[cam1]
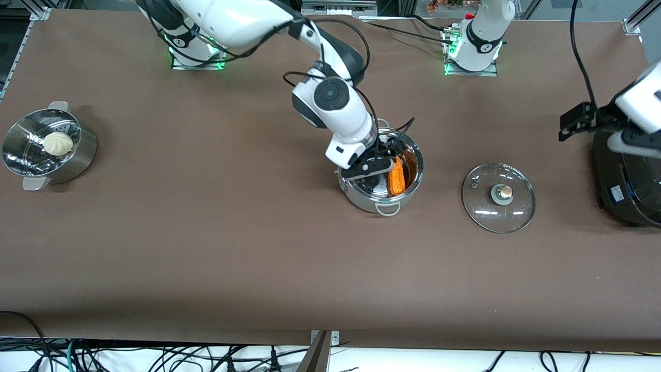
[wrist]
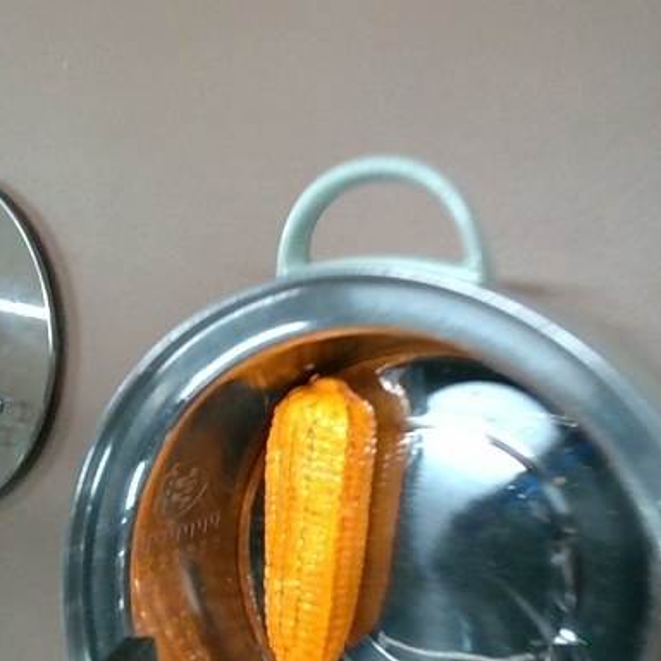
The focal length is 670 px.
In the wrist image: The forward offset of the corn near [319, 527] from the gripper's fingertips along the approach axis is 10.8 cm.
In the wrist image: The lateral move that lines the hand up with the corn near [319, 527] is 2.2 cm to the left.
